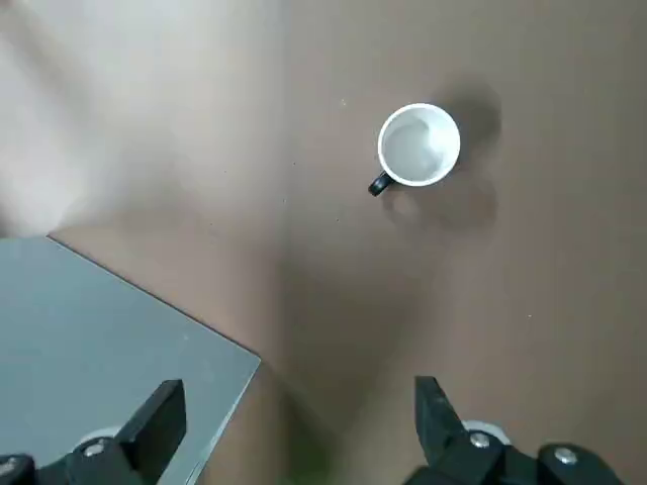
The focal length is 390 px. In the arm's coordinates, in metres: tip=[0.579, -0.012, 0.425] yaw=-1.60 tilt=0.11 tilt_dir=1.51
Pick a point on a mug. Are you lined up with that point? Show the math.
Mug: at (419, 140)
Where the gripper would land: (351, 249)
Error right in the image ≈ 0.094 m
Error up in the image ≈ 0.151 m
Image right, in the arm's axes = (cos(yaw), sin(yaw)) = (cos(-1.60), sin(-1.60)) = (-0.029, -1.000)
Image up, in the arm's axes = (-sin(yaw), cos(yaw)) = (1.000, -0.029)
Move = error right × image right + error up × image up = 0.094 × (-0.029, -1.000) + 0.151 × (1.000, -0.029) = (0.148, -0.098) m
Target = tip + move = (0.579, -0.012) + (0.148, -0.098) = (0.727, -0.110) m
Length of the move = √(0.148² + (-0.098)²) = 0.178 m
Lined up (within 0.02 m)? 0.178 ≥ 0.02, so no
